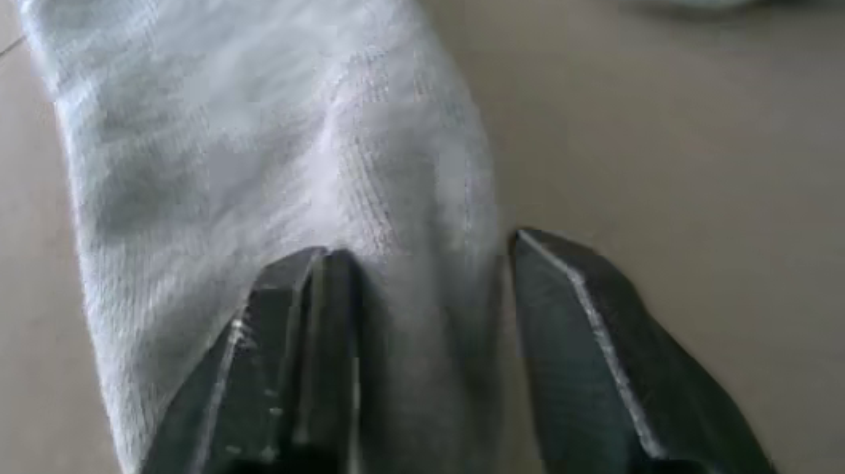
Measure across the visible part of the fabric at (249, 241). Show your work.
Physical size ~ 7.6 cm
Edge pixels: (81, 280), (492, 187)
Size in the image = sqrt((492 - 81)**2 + (280 - 187)**2) = 421 px
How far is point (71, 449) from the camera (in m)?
0.109
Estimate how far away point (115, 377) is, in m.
0.100
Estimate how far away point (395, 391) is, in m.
0.085
